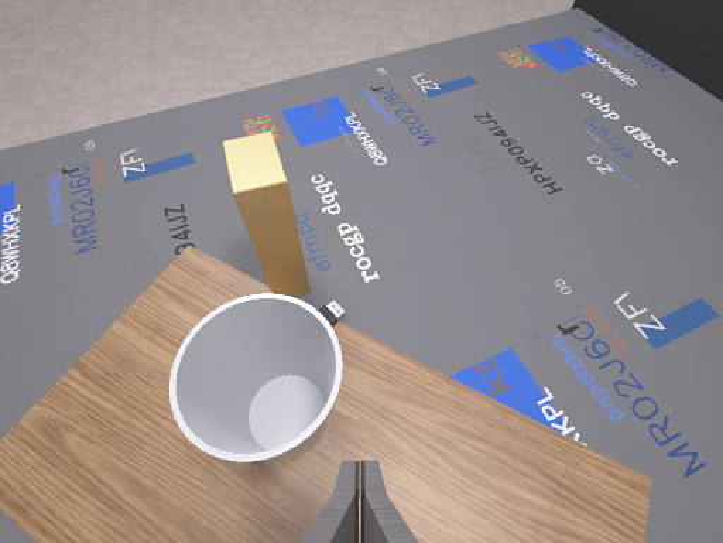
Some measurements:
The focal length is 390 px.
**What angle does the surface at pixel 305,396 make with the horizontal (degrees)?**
0

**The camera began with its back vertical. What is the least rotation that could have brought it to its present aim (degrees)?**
58

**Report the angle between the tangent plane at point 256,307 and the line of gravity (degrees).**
8

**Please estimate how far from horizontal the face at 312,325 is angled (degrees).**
82

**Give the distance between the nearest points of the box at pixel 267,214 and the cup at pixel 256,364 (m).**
0.049

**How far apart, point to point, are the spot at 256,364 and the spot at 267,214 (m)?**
0.103

